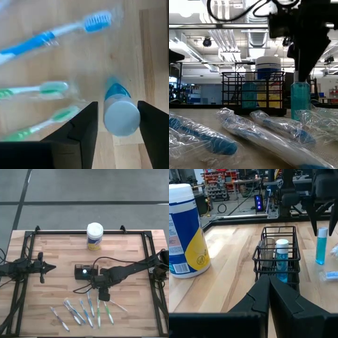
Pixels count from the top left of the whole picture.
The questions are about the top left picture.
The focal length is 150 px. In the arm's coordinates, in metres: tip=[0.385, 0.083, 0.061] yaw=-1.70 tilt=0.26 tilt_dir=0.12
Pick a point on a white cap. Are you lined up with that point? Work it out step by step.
White cap: pixel (120, 117)
Where the gripper would land: (120, 109)
Error right in the picture ≈ 0.000 m
Error up in the picture ≈ 0.001 m
Picture right, in the arm's axes = (cos(yaw), sin(yaw)) = (cos(-1.70), sin(-1.70)) = (-0.129, -0.992)
Picture up, in the arm's axes = (-sin(yaw), cos(yaw)) = (0.992, -0.129)
Move = error right * picture right + error up * picture up = 0.000 * (-0.129, -0.992) + 0.001 * (0.992, -0.129) = (0.001, 0.000) m
Target = tip + move = (0.385, 0.083) + (0.001, 0.000) = (0.386, 0.083) m
Length of the move = sqrt(0.001^2 + 0.000^2) = 0.001 m
Lined up (within 0.02 m)? 0.001 < 0.02, so yes
